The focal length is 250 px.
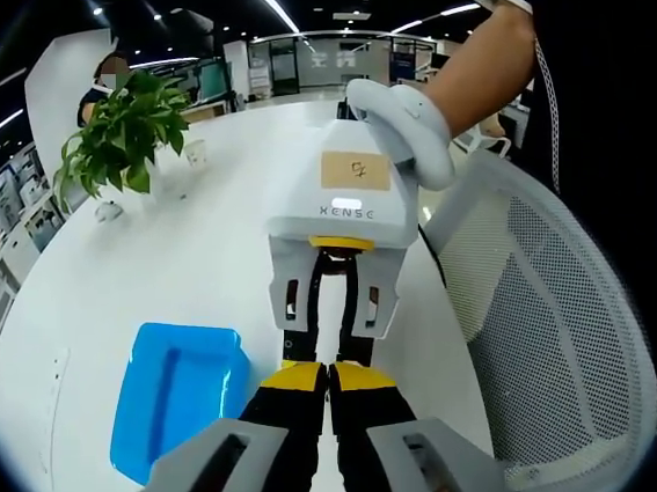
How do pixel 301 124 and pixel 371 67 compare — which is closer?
pixel 301 124

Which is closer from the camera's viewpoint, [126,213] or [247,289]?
[247,289]

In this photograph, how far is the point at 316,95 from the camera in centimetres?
506.5

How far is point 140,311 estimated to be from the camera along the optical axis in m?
0.265

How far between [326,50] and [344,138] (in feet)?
21.816

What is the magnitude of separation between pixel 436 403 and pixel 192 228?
45.7 cm

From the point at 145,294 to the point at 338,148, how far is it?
36.3 centimetres

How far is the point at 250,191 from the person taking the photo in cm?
48.7

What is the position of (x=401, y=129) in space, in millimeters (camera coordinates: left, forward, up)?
(-29, 86, 46)

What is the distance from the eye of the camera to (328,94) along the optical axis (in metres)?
5.077

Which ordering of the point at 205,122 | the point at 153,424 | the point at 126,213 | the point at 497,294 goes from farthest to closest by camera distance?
the point at 205,122 → the point at 126,213 → the point at 497,294 → the point at 153,424

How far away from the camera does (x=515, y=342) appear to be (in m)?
0.204

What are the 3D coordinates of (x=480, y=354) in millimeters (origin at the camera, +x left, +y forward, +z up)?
(-195, 245, -138)

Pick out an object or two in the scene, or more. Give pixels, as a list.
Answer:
- mesh office chair [553, 344]

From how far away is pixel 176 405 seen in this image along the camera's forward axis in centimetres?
17.5

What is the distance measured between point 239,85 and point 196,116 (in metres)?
3.626

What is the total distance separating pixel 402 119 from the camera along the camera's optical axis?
8.4 centimetres

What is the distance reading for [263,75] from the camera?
5077mm
